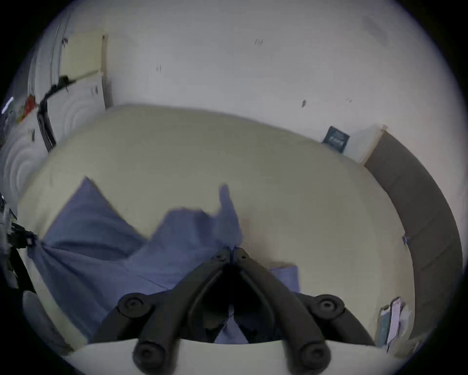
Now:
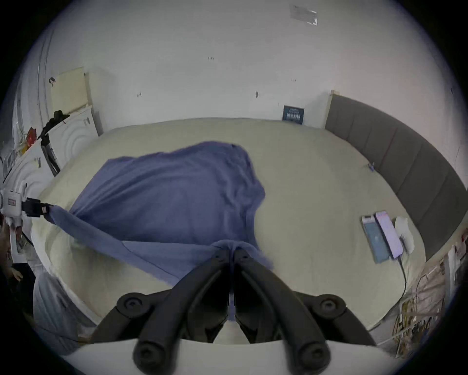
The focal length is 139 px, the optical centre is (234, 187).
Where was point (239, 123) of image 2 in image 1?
[277, 137]
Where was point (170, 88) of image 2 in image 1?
[198, 68]
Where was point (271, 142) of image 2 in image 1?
[320, 184]
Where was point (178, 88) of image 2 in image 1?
[208, 71]
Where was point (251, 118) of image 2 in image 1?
[290, 131]
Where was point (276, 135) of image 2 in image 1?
[323, 170]
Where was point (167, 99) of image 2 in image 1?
[192, 81]
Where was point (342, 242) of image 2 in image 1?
out of view
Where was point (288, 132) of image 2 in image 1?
[335, 168]
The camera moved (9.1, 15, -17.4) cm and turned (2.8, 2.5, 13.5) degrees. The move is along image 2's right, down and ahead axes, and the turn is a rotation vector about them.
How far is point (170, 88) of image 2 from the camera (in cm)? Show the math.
Same point in image 1: (198, 68)
Lens distortion: too large to triangulate
Estimated depth ≈ 82.5 cm
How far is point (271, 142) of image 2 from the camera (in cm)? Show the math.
Same point in image 1: (320, 184)
Lens distortion: too large to triangulate
Estimated depth ≈ 59.0 cm
